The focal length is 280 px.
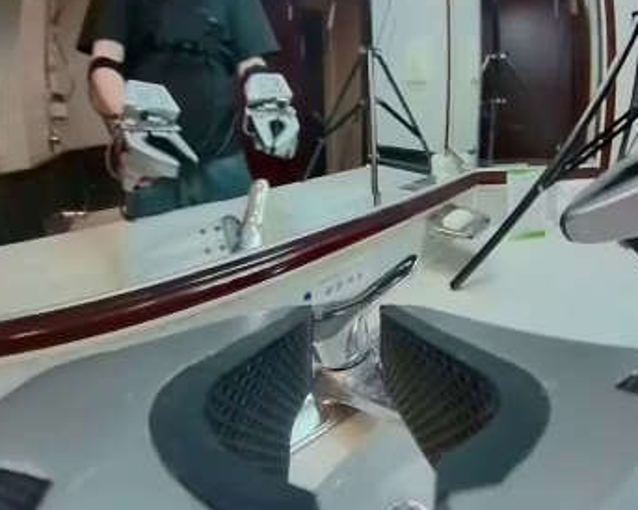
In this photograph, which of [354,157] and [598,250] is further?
[354,157]

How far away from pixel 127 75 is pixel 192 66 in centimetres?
17.6

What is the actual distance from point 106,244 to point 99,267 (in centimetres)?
10.9

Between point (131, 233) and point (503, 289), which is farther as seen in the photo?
point (131, 233)

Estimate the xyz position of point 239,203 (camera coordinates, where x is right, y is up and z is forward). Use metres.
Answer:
(-0.238, 0.143, 0.813)

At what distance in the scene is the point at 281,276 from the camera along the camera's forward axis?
31.8cm

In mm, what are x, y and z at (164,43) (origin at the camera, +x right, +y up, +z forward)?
(-427, 514, 547)

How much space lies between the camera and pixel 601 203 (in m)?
0.12

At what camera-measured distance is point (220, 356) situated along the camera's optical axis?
0.278 ft

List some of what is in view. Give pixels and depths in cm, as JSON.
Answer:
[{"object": "faucet", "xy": [356, 321], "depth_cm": 25.3}]

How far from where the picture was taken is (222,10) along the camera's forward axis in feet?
1.88

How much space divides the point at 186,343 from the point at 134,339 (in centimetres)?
21.9

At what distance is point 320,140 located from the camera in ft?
2.74

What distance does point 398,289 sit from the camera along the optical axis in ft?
1.43

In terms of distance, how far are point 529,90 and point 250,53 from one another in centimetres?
85.8

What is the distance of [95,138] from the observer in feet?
5.17

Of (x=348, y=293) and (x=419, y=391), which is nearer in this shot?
(x=419, y=391)

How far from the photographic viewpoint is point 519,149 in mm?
692
